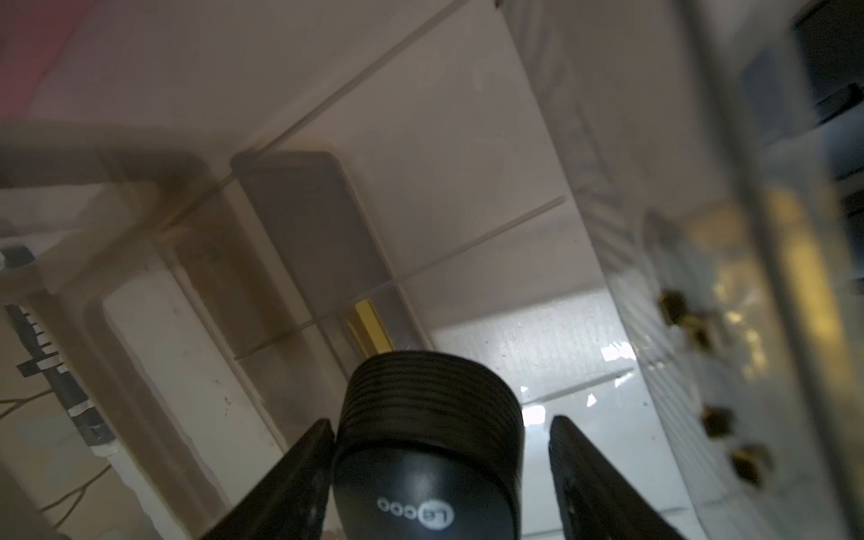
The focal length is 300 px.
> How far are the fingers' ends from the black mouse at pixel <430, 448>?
2.5cm.
